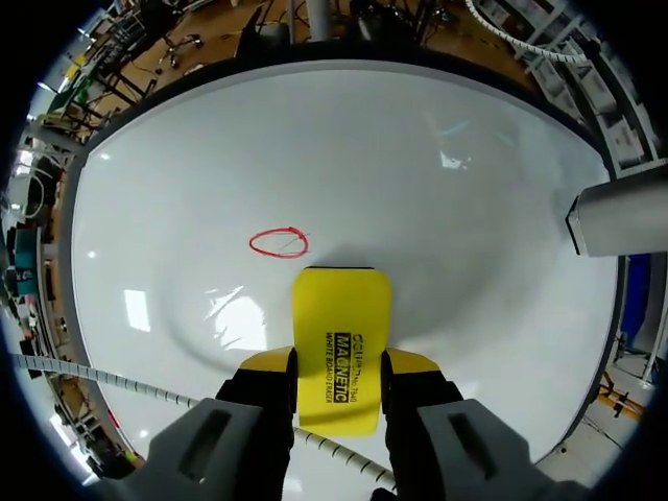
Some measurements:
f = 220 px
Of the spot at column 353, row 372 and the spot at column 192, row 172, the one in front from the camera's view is the spot at column 353, row 372.
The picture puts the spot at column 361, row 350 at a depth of 10.2 centimetres.
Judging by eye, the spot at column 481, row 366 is 13.3 centimetres from the camera.
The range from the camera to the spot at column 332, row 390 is 9.8 centimetres.
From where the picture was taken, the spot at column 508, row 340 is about 13.2 centimetres away.
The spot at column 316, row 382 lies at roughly 10.0 centimetres from the camera.
